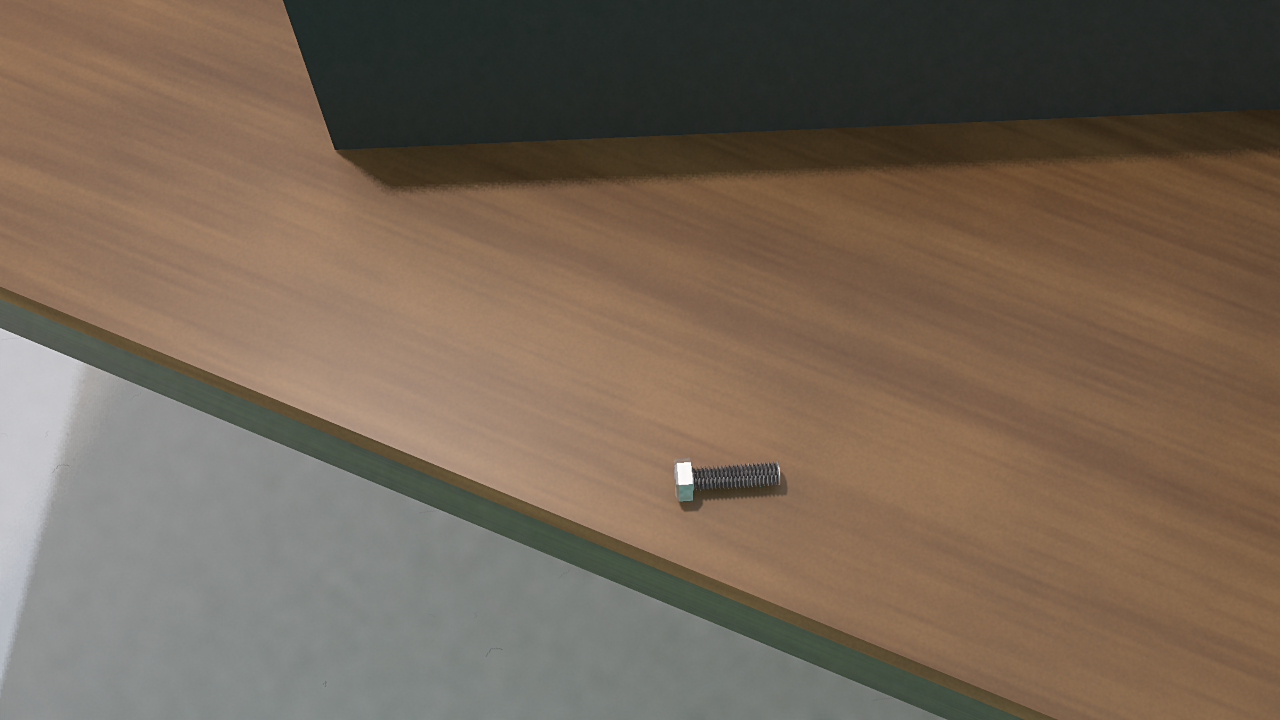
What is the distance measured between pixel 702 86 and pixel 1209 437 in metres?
0.127

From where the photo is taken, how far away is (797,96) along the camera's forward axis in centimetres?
35.8

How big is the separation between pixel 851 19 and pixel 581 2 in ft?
0.175

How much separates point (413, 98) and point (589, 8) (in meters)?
0.048

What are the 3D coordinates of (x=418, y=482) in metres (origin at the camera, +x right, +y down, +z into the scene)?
(-0.046, 0.026, 0.355)

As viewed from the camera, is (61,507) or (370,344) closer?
(370,344)

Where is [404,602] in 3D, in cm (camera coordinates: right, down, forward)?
(-13.2, 13.6, 95.0)

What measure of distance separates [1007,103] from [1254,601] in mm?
115

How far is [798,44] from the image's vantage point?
33.9 cm

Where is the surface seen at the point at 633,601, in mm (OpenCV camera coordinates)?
(-4, 135, 950)

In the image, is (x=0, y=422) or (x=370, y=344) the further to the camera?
(x=0, y=422)

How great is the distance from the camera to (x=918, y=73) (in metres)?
0.352

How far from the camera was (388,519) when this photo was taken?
96.8cm

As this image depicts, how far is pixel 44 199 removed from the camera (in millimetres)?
366

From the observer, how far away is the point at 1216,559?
33.7cm

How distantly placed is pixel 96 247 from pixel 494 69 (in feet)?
0.313

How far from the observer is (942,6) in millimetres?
329

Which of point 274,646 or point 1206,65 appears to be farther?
point 274,646

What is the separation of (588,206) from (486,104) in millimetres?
31

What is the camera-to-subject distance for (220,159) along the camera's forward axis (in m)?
0.370

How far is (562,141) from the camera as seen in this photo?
14.62 inches
